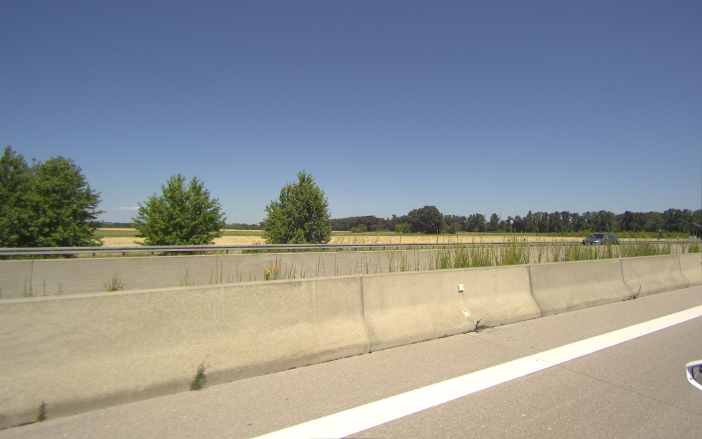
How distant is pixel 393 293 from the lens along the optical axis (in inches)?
184

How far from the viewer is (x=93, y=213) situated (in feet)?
75.7

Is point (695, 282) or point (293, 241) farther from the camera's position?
point (293, 241)

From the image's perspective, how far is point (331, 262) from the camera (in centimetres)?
677

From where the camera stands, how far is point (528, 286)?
6.28 meters

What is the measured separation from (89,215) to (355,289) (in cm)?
2477

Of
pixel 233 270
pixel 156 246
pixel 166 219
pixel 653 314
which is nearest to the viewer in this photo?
pixel 233 270

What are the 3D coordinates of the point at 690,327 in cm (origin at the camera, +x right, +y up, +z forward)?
(512, -153, 548)

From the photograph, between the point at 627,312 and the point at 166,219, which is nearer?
the point at 627,312

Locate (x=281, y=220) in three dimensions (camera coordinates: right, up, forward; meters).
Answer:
(-5.68, 0.10, 28.47)

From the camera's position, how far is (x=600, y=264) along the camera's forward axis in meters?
7.76

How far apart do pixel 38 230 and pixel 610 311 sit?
2622 centimetres

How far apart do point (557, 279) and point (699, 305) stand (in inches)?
118

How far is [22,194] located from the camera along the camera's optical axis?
19.7 metres

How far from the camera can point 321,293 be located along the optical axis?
412 cm

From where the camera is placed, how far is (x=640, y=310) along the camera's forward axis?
21.3 ft

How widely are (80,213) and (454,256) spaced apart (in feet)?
80.6

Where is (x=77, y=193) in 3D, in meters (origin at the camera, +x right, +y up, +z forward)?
(-16.33, 1.64, 21.28)

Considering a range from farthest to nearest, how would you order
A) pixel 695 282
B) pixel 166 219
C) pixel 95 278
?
pixel 166 219 > pixel 695 282 > pixel 95 278

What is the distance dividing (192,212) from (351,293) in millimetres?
22753

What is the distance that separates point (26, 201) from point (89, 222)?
3.39 metres

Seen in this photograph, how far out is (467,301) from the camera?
537cm

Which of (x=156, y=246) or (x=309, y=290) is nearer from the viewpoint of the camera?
(x=309, y=290)
